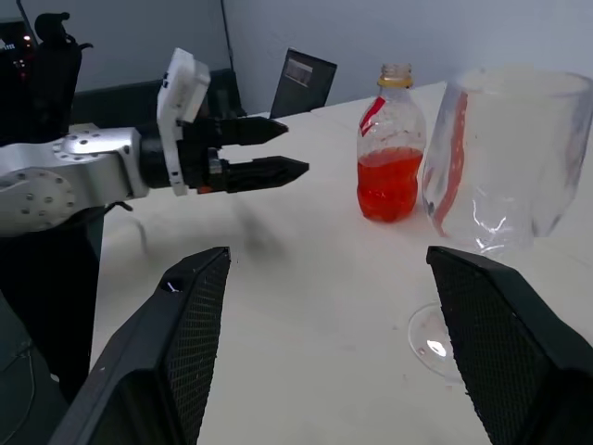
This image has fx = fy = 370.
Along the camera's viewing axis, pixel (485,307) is 3 inches out.
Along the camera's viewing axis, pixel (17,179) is 11 inches out.
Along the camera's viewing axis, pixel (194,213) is 17 inches out.
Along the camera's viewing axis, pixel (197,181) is 12 inches out.
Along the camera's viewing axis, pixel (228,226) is 16 inches out.
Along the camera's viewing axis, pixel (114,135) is 12 inches out.
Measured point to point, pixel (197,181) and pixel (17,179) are 5 inches apart.
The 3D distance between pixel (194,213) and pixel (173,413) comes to 15 inches.
